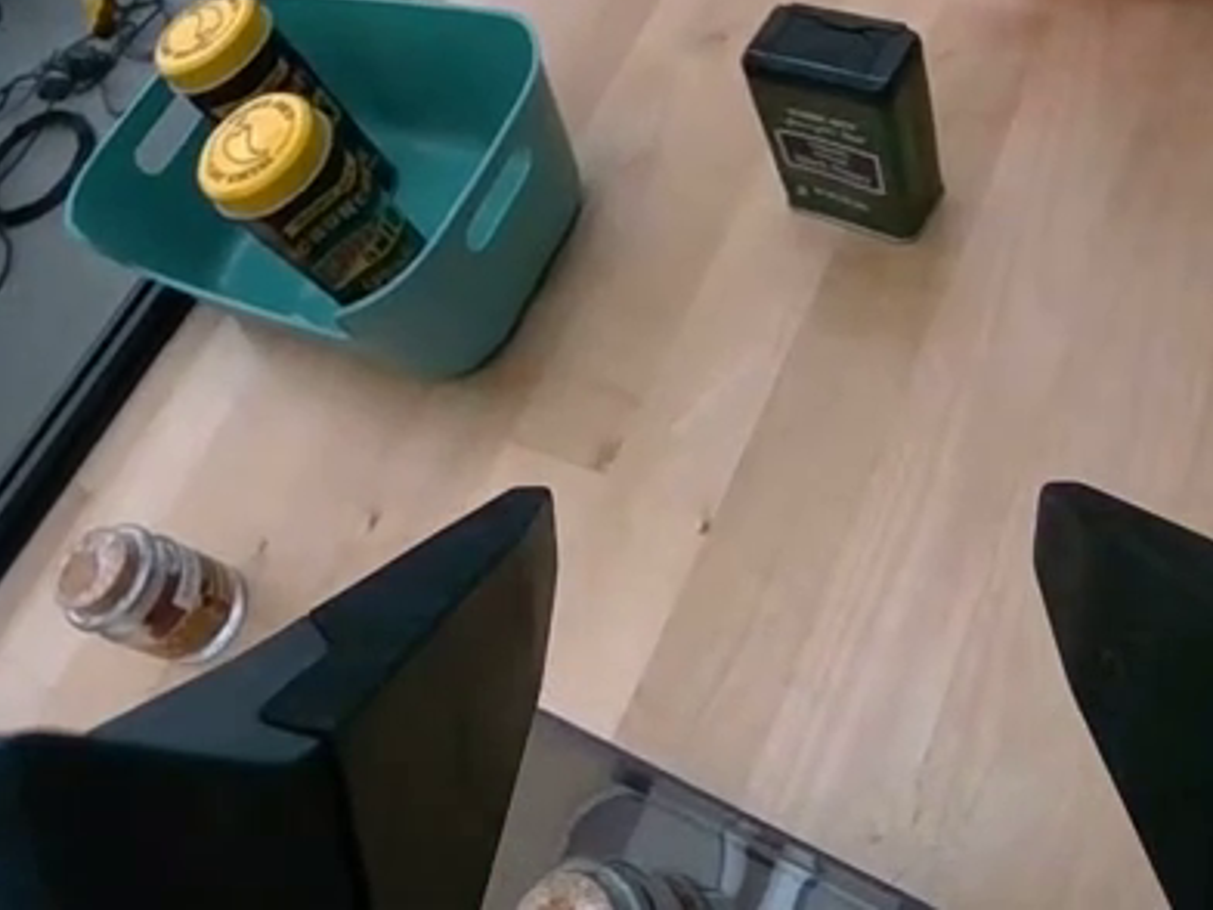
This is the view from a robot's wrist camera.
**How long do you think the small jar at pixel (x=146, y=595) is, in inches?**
2.6 inches.

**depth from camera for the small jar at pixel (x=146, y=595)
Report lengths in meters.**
0.357 meters.

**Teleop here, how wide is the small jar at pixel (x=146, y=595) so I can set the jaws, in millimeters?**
39 millimeters.

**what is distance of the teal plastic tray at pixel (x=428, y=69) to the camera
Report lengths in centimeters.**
44.9 centimeters.

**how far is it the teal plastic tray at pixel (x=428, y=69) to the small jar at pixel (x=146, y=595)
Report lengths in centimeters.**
24.6 centimeters.

